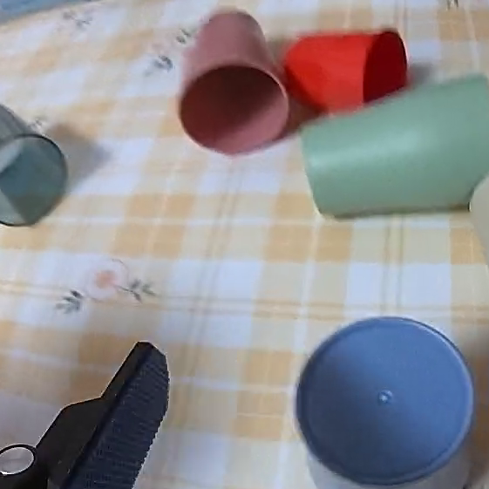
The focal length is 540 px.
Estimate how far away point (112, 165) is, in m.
0.383
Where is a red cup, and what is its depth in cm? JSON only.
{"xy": [332, 71], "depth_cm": 33.3}
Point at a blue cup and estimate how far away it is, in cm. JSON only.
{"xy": [385, 394], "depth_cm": 15.3}
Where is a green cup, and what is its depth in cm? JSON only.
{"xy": [419, 151], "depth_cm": 27.4}
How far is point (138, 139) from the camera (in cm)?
39.5
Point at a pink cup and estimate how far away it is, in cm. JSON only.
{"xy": [235, 107], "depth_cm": 38.0}
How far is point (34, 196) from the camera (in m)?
0.349
